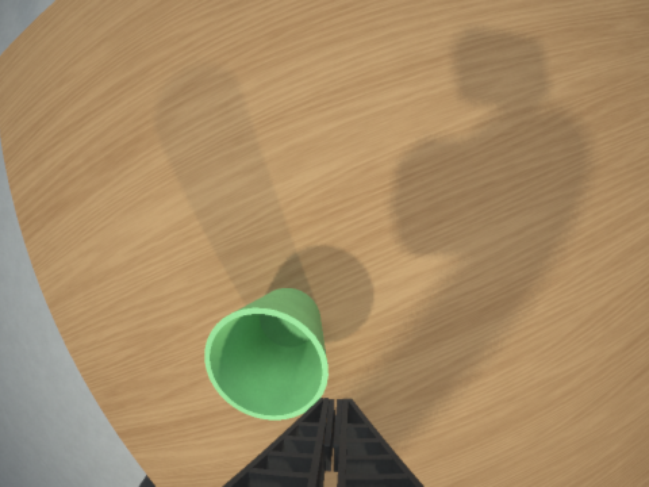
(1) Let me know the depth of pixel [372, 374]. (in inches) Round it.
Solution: Around 10 inches.
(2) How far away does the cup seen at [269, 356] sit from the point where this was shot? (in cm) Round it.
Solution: Around 23 centimetres.
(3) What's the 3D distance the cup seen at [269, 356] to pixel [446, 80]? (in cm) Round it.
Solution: Around 23 centimetres.
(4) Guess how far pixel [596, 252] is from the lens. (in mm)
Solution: Around 225 millimetres.
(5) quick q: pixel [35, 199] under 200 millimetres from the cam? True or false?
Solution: False.
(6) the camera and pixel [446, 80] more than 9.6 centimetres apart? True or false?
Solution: True.
